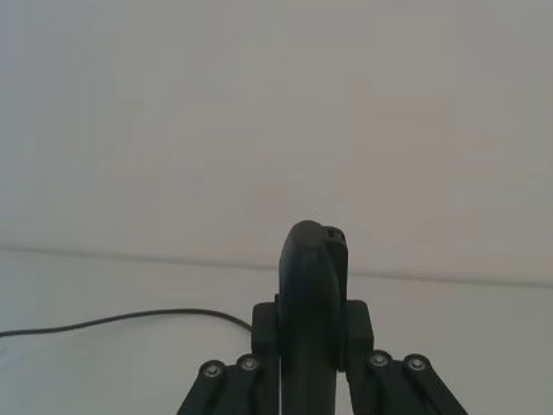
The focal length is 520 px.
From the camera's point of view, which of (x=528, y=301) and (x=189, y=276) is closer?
(x=528, y=301)

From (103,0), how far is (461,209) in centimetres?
41.6

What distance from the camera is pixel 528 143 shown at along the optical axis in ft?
1.443

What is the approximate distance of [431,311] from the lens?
18.04 inches

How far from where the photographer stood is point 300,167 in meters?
0.535

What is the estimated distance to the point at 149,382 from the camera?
1.401ft

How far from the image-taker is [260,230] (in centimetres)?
59.0

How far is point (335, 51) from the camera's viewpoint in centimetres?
46.9

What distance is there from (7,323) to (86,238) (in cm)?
17.3

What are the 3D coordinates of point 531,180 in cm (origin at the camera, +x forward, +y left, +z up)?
(45.2, -22.7, 2.4)

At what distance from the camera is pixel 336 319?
156 millimetres

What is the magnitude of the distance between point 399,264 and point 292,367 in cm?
40.2

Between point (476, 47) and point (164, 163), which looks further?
point (164, 163)

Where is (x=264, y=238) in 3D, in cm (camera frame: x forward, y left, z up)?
(59.3, 1.3, -3.6)

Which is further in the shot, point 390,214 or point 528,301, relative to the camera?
point 390,214

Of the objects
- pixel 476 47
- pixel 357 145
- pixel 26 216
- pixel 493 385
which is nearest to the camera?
pixel 493 385

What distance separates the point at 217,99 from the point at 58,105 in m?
0.215

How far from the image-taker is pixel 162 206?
631 mm

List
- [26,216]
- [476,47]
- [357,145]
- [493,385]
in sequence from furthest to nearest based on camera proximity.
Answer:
[26,216] → [357,145] → [476,47] → [493,385]

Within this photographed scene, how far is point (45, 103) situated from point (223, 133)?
237 millimetres

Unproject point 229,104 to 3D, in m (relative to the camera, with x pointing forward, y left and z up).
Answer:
(0.533, 0.048, 0.105)

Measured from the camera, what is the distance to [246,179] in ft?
1.859

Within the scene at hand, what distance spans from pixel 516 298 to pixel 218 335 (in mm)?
273
